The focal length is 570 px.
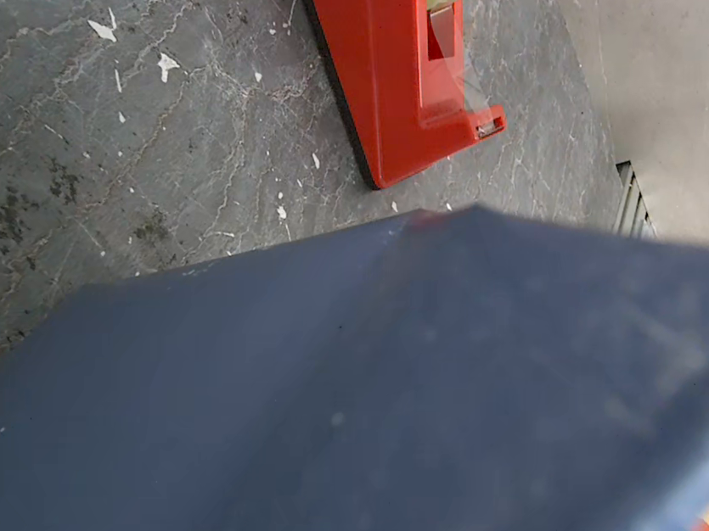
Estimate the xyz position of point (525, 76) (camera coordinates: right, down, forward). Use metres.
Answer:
(0.162, -0.166, 0.525)

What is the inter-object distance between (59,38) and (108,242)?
6.7cm

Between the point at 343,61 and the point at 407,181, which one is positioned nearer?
the point at 343,61

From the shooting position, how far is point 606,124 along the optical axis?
0.726 m

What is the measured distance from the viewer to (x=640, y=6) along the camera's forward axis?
2.067 feet

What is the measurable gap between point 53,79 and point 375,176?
154mm

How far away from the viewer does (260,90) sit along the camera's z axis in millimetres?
270

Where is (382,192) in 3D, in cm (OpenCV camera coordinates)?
(1.8, -3.8, 32.4)

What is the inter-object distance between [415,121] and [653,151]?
1.832 feet

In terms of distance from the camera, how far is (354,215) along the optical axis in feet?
0.997

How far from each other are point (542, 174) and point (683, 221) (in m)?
0.352

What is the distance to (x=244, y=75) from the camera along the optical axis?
26.5 cm

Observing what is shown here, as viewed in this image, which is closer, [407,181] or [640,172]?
[407,181]

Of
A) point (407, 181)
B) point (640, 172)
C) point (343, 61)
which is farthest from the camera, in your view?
point (640, 172)

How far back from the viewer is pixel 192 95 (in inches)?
9.55

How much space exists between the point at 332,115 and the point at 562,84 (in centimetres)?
39.9

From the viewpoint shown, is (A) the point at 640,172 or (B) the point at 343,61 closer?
(B) the point at 343,61

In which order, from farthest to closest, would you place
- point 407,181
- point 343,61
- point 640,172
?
point 640,172, point 407,181, point 343,61

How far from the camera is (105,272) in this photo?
20.4 centimetres

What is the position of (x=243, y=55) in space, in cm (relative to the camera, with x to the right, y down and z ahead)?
(-4.8, -8.9, 26.6)

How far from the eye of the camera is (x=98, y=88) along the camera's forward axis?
8.42 inches

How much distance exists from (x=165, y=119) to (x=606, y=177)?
1.987 ft

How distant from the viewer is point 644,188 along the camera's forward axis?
743 millimetres
